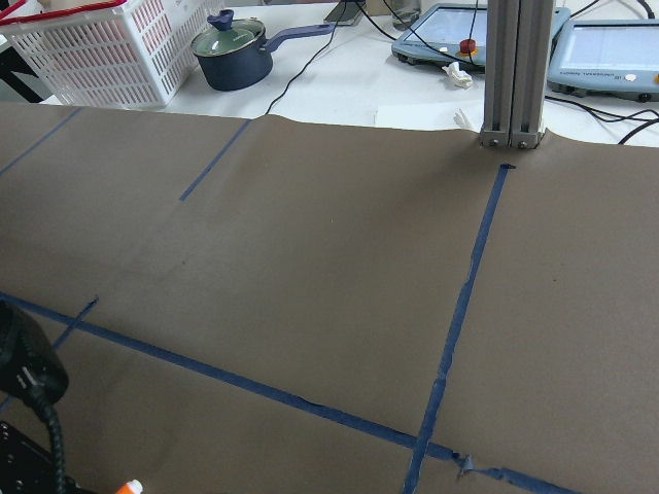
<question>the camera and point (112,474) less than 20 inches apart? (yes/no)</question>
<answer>yes</answer>
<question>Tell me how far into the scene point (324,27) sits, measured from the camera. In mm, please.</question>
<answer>approx. 969 millimeters</answer>
